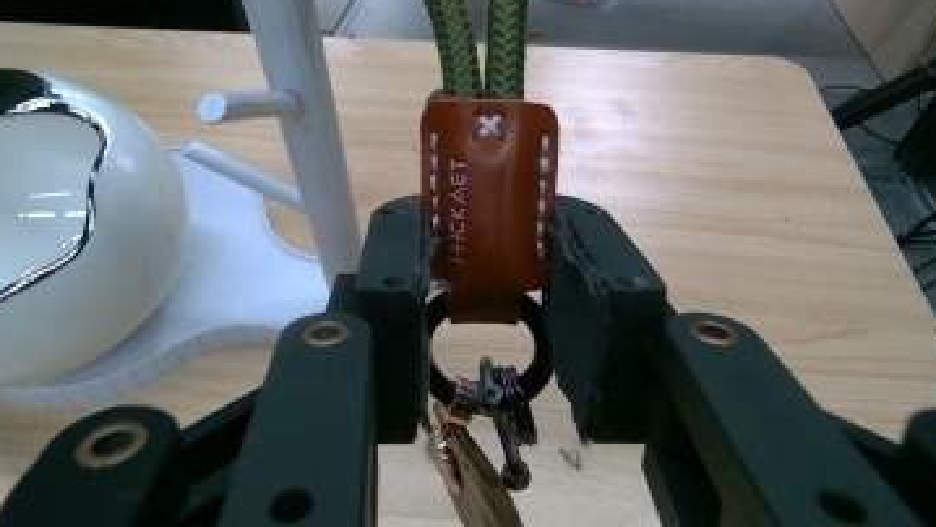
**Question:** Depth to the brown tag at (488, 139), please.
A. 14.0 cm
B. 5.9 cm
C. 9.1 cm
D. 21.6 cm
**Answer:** C

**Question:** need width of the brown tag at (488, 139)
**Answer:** 2.1 cm.

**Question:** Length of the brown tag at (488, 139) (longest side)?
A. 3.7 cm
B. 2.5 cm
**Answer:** A

